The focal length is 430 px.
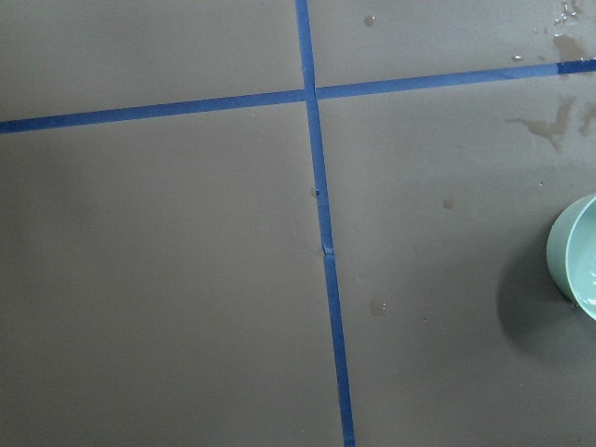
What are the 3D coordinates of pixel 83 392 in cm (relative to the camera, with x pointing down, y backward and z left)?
(14.1, -36.5, 18.2)

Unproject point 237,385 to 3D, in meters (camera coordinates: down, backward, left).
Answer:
(0.135, -0.369, 0.051)

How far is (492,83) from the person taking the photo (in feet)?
1.187

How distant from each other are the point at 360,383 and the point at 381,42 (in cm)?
28.7

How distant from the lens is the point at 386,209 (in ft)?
1.197

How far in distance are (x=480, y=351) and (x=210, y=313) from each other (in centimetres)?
23.3

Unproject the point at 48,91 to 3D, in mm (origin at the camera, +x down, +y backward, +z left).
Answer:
(-109, -351, 203)

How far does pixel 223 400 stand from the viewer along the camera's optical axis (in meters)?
0.369

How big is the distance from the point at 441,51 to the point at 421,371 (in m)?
0.270

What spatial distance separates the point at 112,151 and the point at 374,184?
0.717 ft

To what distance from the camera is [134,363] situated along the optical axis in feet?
1.197

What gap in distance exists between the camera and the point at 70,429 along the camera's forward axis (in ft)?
1.202

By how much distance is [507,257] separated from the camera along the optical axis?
1.214 feet

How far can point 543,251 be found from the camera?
371mm

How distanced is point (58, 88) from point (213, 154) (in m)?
0.136

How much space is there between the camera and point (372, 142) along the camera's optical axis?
36.1 cm

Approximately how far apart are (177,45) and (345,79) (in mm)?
139

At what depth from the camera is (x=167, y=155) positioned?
14.03 inches
